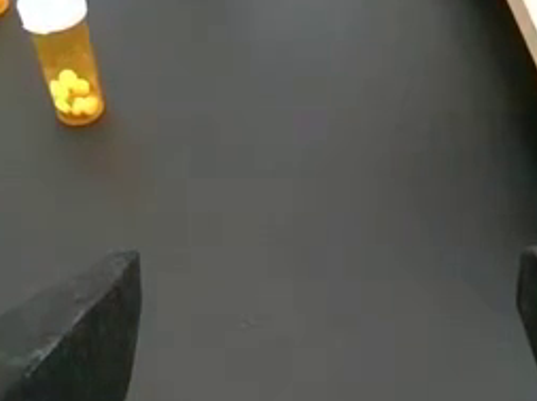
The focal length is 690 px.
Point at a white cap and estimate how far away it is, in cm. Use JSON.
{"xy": [54, 7], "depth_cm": 27.6}
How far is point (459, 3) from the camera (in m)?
0.376
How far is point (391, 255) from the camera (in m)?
0.268
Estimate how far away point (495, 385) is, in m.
0.233
